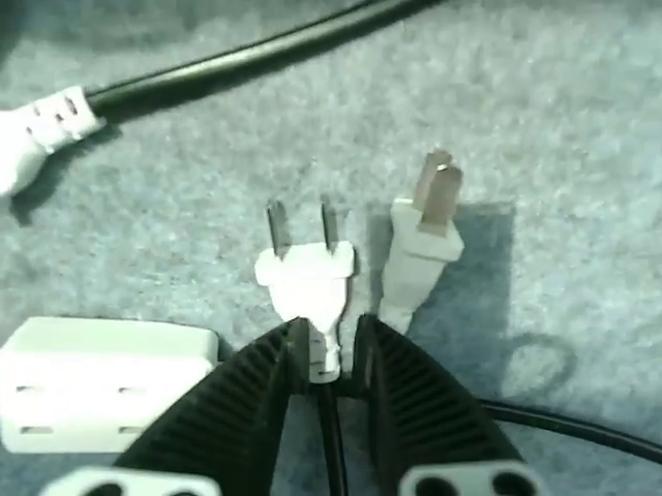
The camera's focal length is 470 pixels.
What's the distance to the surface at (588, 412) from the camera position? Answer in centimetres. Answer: 14.8
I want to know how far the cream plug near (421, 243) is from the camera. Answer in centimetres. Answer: 11.4
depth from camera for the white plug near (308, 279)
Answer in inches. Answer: 4.8
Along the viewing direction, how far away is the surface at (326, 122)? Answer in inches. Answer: 4.5
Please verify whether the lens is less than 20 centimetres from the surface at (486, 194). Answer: yes
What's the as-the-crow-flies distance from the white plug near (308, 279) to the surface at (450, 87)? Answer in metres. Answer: 0.059
